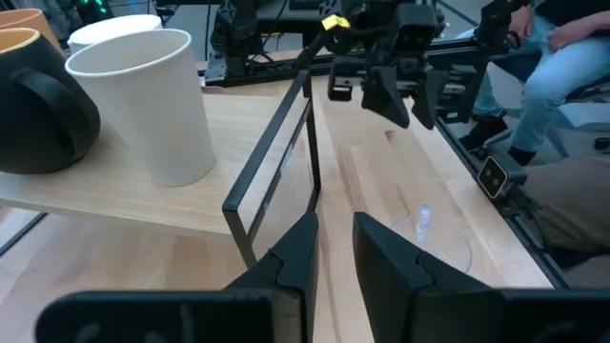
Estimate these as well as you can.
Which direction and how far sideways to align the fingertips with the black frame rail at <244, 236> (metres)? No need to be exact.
My estimate is 0.05 m left.
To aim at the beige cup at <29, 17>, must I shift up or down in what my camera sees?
Up, as the camera sees it.
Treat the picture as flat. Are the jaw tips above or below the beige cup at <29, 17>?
The jaw tips appear below the beige cup at <29, 17> in the picture.
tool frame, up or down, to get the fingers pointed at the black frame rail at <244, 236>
Shift down.
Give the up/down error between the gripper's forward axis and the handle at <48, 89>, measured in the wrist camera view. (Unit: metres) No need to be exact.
Target offset 0.04 m up.
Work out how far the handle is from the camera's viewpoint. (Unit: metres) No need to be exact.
0.23 m, roughly.
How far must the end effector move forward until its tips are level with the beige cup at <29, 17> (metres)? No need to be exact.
The beige cup at <29, 17>: 0.27 m.
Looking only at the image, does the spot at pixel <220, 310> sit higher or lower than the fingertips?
In the image, the spot at pixel <220, 310> appears lower than the fingertips.
